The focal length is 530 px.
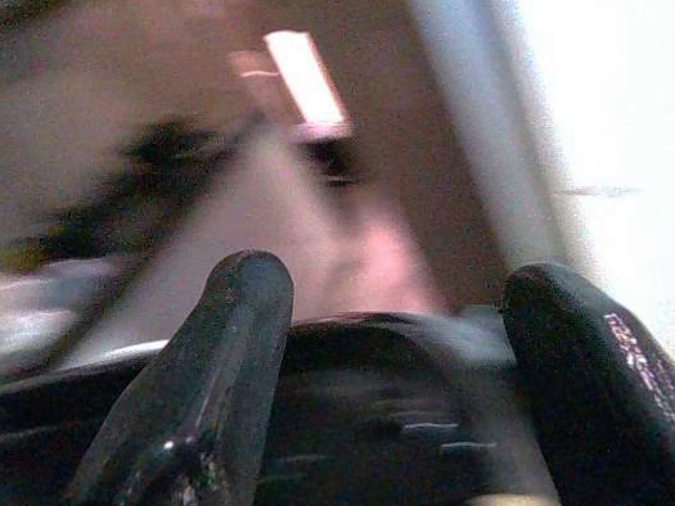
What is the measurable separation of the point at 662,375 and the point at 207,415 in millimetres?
55

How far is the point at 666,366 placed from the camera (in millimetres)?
64

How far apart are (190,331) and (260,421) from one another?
0.059ft

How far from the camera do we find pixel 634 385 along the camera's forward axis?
0.205ft

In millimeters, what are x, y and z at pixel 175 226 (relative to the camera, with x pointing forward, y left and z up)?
(819, 254, 41)

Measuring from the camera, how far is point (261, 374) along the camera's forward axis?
0.257 ft

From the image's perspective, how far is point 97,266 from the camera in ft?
3.148

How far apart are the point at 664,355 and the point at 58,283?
100.8 cm

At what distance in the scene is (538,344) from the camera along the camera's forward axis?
0.287ft

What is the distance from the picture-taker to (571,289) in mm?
82

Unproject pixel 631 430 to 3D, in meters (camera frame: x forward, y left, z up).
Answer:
(0.061, -0.035, -0.021)

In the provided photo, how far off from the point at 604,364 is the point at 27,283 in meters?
1.034

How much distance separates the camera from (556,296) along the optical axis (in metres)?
0.082

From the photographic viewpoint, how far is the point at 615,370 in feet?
0.214

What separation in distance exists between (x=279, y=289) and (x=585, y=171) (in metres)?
0.326

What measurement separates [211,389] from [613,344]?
0.172 feet

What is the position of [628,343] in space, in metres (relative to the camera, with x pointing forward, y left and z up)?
(0.068, -0.039, -0.012)

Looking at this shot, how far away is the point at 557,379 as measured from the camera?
79mm
